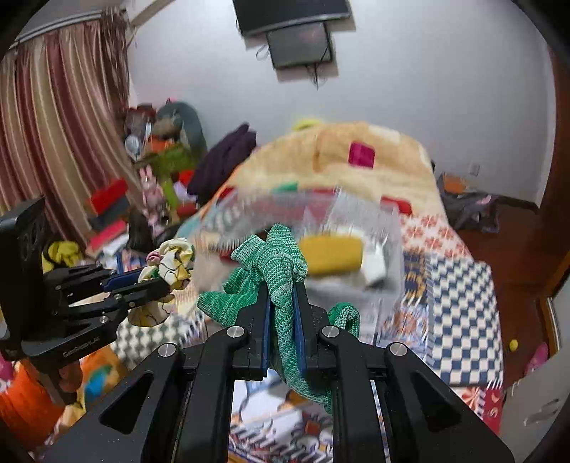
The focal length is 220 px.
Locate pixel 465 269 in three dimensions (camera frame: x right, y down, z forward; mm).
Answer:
(288, 51, 246)

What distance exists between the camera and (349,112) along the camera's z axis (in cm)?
124.8

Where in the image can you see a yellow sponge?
(331,255)

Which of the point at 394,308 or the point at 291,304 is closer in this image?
the point at 291,304

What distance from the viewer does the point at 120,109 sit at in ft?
4.750

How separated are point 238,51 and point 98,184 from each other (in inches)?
60.25

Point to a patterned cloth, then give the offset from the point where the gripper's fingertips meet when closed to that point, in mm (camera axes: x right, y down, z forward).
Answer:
[460, 296], offset (247, 45, 88)

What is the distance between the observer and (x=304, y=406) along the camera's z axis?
0.162 metres

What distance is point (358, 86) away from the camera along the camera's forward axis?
110.4 centimetres

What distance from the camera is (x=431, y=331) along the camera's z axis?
19.5cm

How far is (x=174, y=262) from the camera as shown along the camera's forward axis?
0.549 ft

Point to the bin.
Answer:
[356, 214]

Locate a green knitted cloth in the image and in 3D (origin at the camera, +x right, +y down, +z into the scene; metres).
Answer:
[271,264], at (-0.004, 0.015, 0.121)

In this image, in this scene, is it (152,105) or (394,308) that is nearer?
(394,308)

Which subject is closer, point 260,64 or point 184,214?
point 184,214

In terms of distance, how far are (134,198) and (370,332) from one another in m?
1.945

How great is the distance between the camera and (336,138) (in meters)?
0.670

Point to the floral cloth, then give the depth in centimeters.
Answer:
(171, 260), 16.6 centimeters

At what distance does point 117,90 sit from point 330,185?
2.246 meters

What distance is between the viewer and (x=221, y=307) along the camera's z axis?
126 mm

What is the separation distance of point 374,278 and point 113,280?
0.265 m

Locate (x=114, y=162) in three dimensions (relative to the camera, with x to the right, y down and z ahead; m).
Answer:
(-1.384, -0.619, 1.401)
